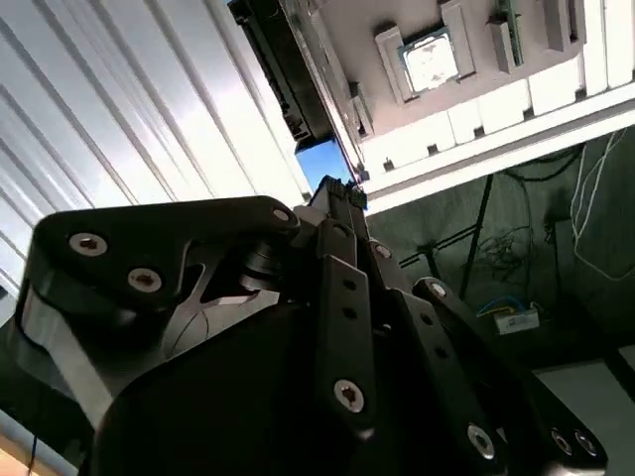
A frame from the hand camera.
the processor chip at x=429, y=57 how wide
It's about 3.4 cm across.
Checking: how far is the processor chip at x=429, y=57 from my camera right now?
Looks like 28.0 cm.
